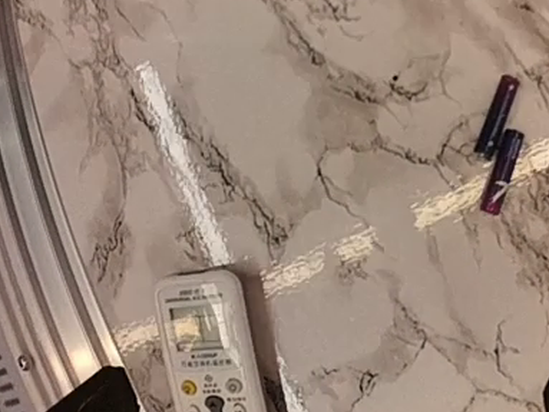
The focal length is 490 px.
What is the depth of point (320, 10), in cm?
26.4
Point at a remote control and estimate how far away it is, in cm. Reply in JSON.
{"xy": [215, 379], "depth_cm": 22.4}
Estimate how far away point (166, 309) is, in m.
0.233
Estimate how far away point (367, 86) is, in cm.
25.5
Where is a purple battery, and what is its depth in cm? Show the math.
Location: (511, 144)
Endpoints: (488, 213), (515, 131)
Apparent span = √((515 - 488)² + (213 - 131)²) = 86 px
Physical span ≈ 4.3 cm
Distance from the camera = focal length × physical span / apparent span = 490 × 4.3 / 86 = 24.5 cm
